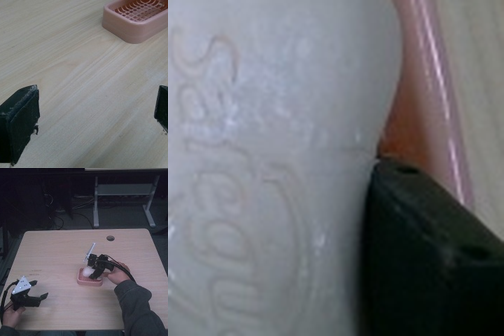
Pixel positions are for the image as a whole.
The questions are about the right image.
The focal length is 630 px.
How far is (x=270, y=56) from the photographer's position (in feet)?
0.237

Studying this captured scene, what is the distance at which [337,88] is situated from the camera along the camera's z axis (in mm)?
76

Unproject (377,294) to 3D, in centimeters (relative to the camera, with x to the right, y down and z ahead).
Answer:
(0.5, 1.5, 8.2)

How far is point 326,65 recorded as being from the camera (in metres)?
0.075

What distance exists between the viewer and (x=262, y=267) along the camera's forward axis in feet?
0.232

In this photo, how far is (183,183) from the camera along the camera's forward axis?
0.228 ft

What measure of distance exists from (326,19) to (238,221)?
0.026 meters

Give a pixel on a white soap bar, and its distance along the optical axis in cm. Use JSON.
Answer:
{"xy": [241, 195], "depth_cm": 7.1}

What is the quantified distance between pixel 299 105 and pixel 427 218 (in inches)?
0.74

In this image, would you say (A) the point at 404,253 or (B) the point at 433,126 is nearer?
(A) the point at 404,253

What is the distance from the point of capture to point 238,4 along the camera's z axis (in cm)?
7.2

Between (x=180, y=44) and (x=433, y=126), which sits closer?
(x=180, y=44)

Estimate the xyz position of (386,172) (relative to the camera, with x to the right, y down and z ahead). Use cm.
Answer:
(0.6, 0.1, 8.6)

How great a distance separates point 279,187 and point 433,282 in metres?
0.019

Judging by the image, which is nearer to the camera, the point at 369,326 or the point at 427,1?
the point at 369,326

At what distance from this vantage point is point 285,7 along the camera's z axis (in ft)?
0.241

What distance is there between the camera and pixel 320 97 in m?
0.075
